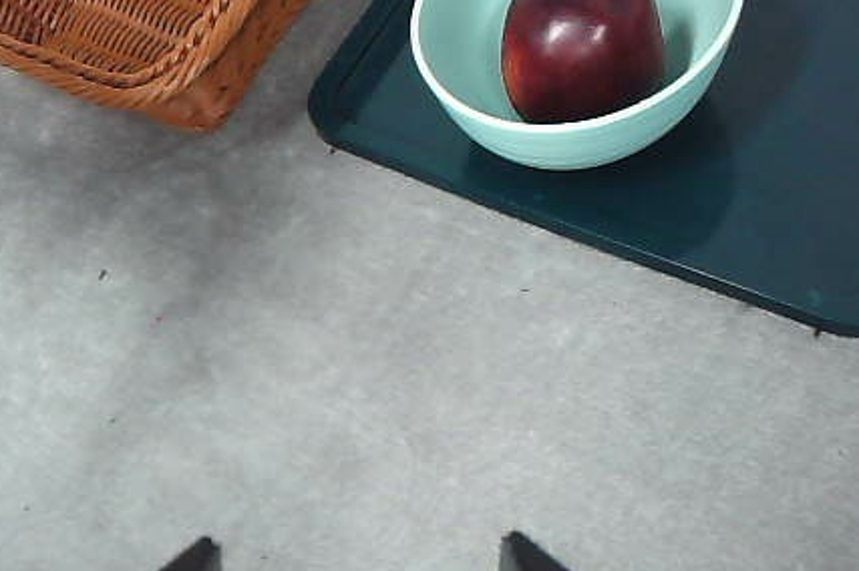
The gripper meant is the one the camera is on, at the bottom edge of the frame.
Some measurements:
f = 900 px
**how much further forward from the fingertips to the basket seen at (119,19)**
The approach-axis offset between the TCP and the basket seen at (119,19) is 41.5 centimetres.

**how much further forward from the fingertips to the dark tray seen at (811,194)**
The approach-axis offset between the TCP and the dark tray seen at (811,194) is 22.8 centimetres.

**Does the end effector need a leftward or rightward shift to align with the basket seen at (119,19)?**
Horizontally, the basket seen at (119,19) is offset from the gripper to the left.

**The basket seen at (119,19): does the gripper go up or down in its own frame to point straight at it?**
To aim directly at the basket seen at (119,19), the end effector must shift, in its own frame, up.

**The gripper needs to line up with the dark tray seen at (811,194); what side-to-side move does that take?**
Compared with the fingertips, the dark tray seen at (811,194) sits off to the side by 16.7 centimetres right.

